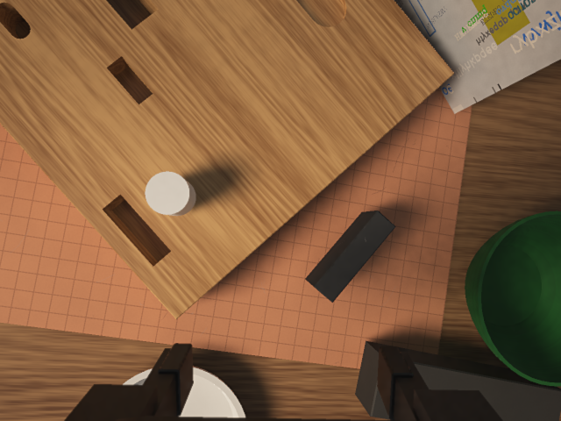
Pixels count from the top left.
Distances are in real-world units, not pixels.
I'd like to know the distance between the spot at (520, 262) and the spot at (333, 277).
About 5 inches
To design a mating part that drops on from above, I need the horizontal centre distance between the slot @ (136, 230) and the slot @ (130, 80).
About 3 inches
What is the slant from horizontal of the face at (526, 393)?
About 0 degrees
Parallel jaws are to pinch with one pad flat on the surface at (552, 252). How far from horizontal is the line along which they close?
About 31 degrees
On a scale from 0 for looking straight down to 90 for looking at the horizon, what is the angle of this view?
About 7 degrees
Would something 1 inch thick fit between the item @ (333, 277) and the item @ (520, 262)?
Yep
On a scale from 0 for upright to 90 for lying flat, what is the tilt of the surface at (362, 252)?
About 90 degrees
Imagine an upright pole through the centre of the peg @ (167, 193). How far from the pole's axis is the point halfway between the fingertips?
About 3 inches
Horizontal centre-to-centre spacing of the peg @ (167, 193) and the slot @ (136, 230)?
About 1 inch
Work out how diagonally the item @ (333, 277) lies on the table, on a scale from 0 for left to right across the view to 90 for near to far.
About 49 degrees
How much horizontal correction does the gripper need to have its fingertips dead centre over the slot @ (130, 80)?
About 6 inches
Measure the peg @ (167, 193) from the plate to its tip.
About 1 inch
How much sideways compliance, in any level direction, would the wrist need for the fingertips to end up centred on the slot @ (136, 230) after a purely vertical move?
About 3 inches
